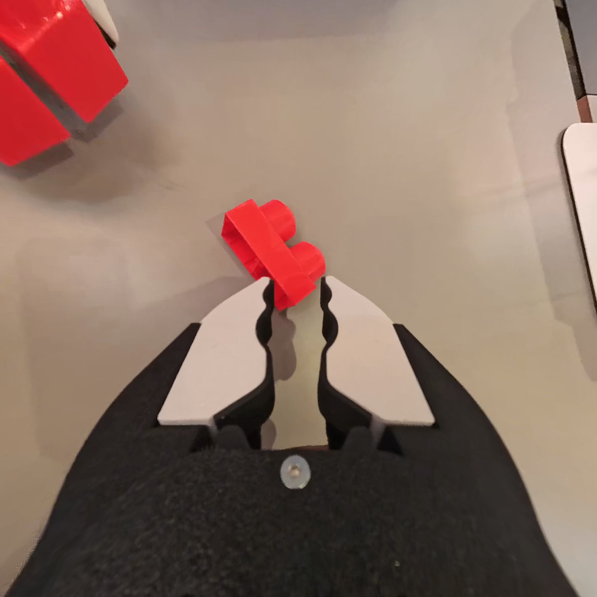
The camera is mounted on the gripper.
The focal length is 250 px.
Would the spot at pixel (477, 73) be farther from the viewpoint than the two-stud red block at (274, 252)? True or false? True
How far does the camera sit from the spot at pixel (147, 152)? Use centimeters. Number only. 15.9
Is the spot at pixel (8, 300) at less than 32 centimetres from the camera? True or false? True
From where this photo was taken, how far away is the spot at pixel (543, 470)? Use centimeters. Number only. 22.4
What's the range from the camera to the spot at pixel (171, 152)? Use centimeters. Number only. 16.3
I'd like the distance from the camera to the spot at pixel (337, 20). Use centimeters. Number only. 20.3
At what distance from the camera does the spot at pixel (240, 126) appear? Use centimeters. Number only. 17.6
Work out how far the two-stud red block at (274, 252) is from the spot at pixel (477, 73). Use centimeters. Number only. 28.1
